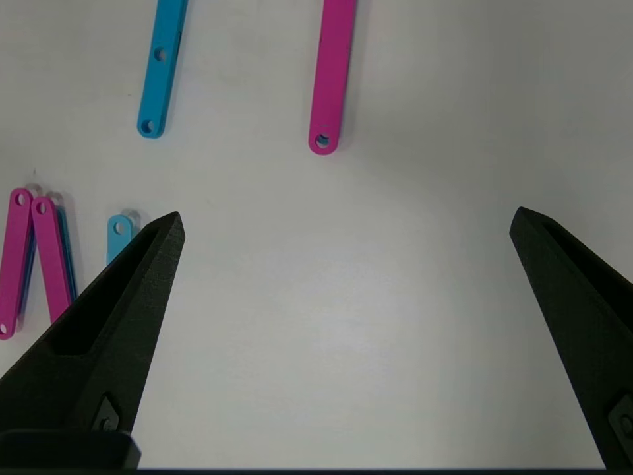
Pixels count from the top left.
[request] quick q: point (195, 201) under 30 inches from the cam?
[reply] yep
[request] quick q: point (59, 264) under 6.2 inches from the cam?
[reply] nope
[request] quick q: point (187, 300) under 30 inches from the cam?
[reply] yep
[request] quick q: point (390, 313) under 20 inches from the cam?
[reply] yep
[request] quick q: point (541, 386) under 5 inches from the cam?
[reply] nope
